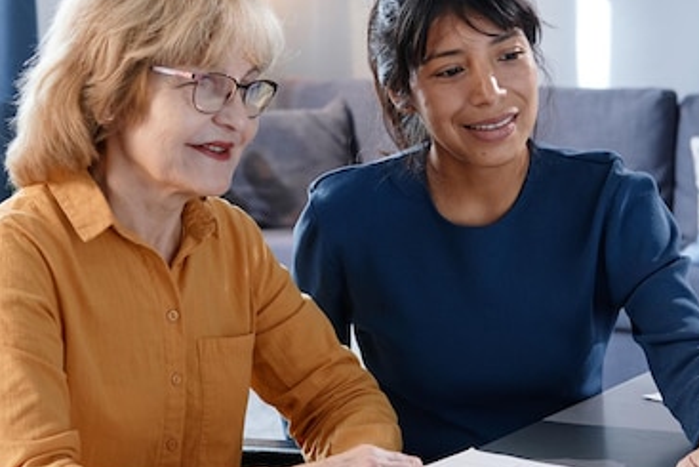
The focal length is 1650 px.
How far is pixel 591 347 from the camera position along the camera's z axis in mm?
2091

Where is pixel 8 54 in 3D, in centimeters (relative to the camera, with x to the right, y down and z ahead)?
(-103, -54, 502)

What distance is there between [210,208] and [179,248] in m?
0.08

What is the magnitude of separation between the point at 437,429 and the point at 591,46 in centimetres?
355

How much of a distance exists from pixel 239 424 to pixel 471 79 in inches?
20.4

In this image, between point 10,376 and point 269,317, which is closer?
point 10,376

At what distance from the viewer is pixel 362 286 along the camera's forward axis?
6.88ft

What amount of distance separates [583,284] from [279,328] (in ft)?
1.30

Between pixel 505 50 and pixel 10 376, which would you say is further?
pixel 505 50

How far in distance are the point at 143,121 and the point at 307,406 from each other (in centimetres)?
42

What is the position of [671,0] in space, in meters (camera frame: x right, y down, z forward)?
(1.03, -0.75, 5.28)

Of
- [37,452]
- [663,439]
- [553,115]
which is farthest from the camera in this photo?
[553,115]

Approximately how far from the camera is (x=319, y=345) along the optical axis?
1.96 meters

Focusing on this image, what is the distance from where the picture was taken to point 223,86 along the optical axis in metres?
1.75

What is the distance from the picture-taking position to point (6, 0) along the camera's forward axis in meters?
4.99

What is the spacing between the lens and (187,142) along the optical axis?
1738 millimetres

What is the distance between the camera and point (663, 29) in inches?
209

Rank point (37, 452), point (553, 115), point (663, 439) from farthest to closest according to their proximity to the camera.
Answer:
point (553, 115), point (663, 439), point (37, 452)

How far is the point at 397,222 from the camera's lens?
2091mm

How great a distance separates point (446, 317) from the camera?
2060 mm

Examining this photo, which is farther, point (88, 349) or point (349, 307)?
point (349, 307)

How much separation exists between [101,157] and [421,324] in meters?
0.49

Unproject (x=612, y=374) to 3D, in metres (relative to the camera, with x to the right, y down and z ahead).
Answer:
(0.71, 0.38, 4.44)
